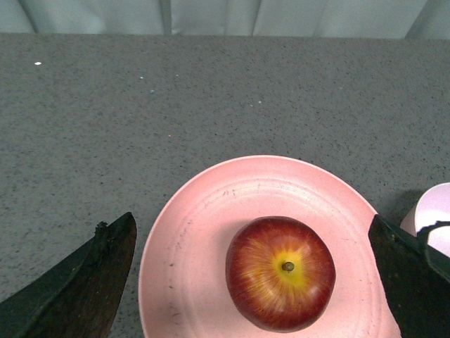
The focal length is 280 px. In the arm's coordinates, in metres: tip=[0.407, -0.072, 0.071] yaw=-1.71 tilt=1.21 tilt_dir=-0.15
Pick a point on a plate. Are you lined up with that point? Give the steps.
Plate: at (185, 301)
Where the gripper would land if it went straight down: (225, 323)
Offset right in the picture ≈ -0.034 m
Offset up in the picture ≈ 0.015 m
Picture right, in the arm's axes = (cos(yaw), sin(yaw)) = (cos(-1.71), sin(-1.71)) = (-0.139, -0.990)
Picture up, in the arm's axes = (-sin(yaw), cos(yaw)) = (0.990, -0.139)
Move = offset right · picture right + offset up · picture up = -0.034 · (-0.139, -0.990) + 0.015 · (0.990, -0.139) = (0.020, 0.032) m
New position = tip + move = (0.407, -0.072) + (0.020, 0.032) = (0.427, -0.040) m
Length of the move = √(0.020² + 0.032²) = 0.038 m
Lined up (within 0.02 m)? 0.038 ≥ 0.02, so no
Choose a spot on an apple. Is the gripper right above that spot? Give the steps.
Apple: at (280, 271)
Where the gripper would land if it went straight down: (225, 323)
Offset right in the picture ≈ 0.031 m
Offset up in the picture ≈ 0.017 m
Picture right, in the arm's axes = (cos(yaw), sin(yaw)) = (cos(-1.71), sin(-1.71)) = (-0.139, -0.990)
Picture up, in the arm's axes = (-sin(yaw), cos(yaw)) = (0.990, -0.139)
Move = offset right · picture right + offset up · picture up = 0.031 · (-0.139, -0.990) + 0.017 · (0.990, -0.139) = (0.013, -0.033) m
New position = tip + move = (0.407, -0.072) + (0.013, -0.033) = (0.420, -0.105) m
Length of the move = √(0.013² + (-0.033)²) = 0.035 m
Lined up (within 0.02 m)? 0.035 ≥ 0.02, so no
